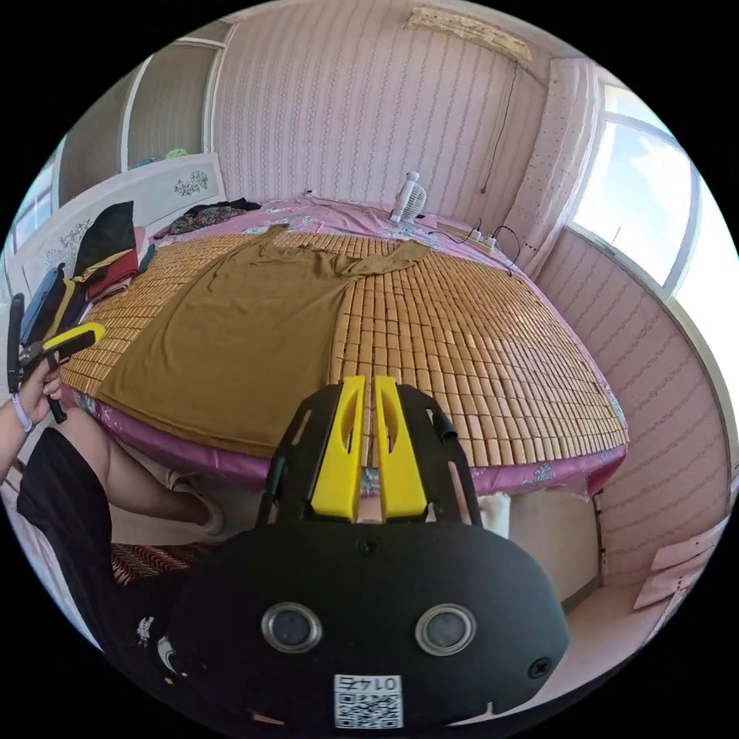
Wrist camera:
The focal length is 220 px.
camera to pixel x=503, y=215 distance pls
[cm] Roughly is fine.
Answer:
Approximately 138 centimetres.
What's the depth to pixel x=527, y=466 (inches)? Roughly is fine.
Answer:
Maybe 11 inches.
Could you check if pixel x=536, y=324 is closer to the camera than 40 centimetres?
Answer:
no
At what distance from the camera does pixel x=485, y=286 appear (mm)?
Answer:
Somewhere near 643 millimetres.
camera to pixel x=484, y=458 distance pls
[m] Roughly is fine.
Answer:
Depth: 0.27 metres.
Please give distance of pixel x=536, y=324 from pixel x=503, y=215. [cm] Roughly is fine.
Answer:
164 centimetres
